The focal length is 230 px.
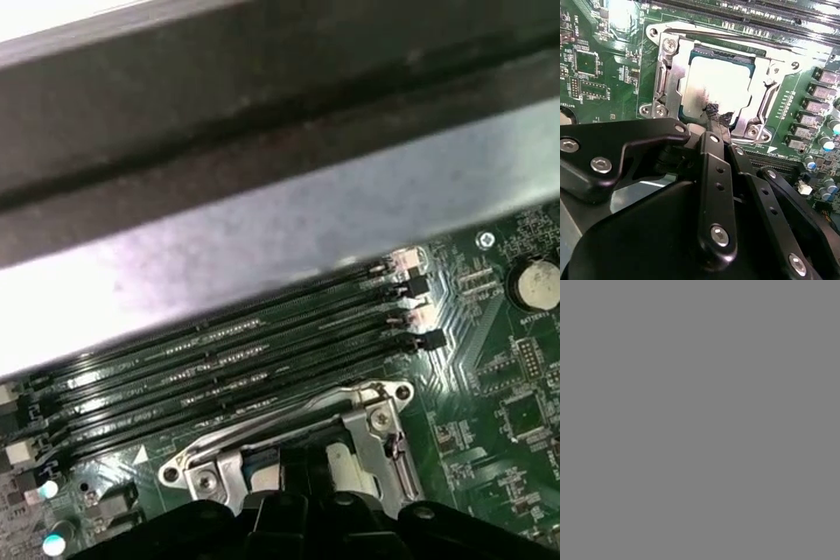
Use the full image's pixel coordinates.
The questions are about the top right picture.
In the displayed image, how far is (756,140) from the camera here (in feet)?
0.590

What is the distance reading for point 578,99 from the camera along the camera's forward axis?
0.572ft

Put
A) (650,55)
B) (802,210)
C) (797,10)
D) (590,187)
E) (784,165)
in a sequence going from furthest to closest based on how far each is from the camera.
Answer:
(784,165)
(650,55)
(797,10)
(802,210)
(590,187)

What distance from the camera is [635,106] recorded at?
6.86 inches

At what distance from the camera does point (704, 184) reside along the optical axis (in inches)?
3.14

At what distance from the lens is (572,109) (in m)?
0.179

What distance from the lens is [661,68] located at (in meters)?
0.151

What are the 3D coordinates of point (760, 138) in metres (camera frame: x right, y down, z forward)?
(0.047, -0.002, 0.179)

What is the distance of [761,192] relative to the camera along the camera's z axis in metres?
0.092

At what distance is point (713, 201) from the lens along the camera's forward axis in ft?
0.240

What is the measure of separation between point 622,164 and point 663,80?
0.308 ft

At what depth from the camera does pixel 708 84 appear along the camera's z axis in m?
0.154

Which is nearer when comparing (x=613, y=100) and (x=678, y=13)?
(x=678, y=13)

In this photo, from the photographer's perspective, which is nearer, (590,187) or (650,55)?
(590,187)

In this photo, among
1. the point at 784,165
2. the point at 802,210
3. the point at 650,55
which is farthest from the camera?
the point at 784,165

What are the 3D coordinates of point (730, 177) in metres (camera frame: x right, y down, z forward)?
(0.012, 0.015, 0.091)

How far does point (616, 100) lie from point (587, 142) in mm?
105

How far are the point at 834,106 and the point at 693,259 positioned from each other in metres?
0.153

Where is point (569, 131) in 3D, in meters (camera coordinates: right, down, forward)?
(-0.043, -0.003, 0.076)

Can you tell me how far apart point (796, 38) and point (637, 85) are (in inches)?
4.31

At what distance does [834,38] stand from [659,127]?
120 mm

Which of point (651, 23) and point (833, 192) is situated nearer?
point (651, 23)

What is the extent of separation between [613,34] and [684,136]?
0.302 feet
